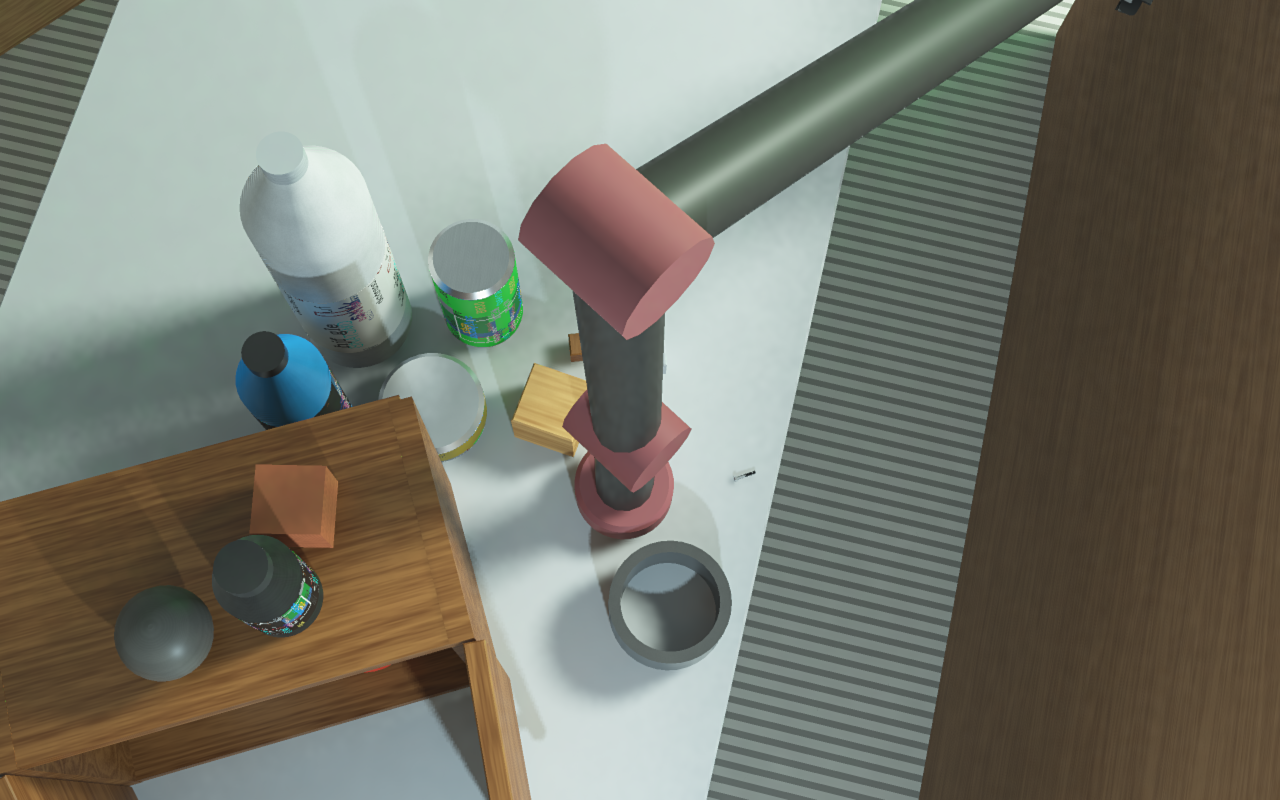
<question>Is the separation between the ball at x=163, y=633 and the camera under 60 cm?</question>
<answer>Nope.</answer>
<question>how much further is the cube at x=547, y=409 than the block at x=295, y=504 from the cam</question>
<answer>26.9 cm.</answer>
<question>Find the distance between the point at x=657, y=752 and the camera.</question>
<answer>113.6 cm.</answer>
